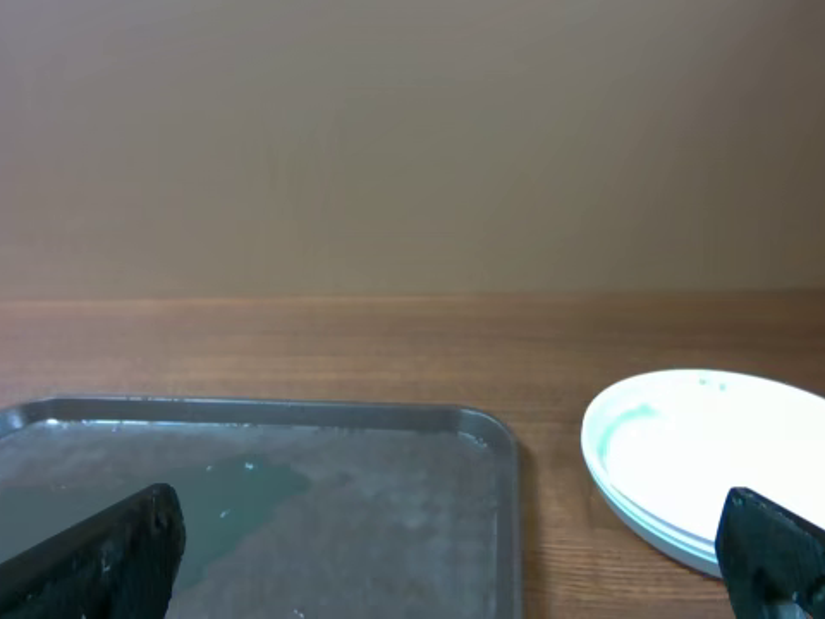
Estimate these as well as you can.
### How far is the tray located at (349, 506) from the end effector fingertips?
272 millimetres

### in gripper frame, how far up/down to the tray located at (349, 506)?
down by 184 millimetres

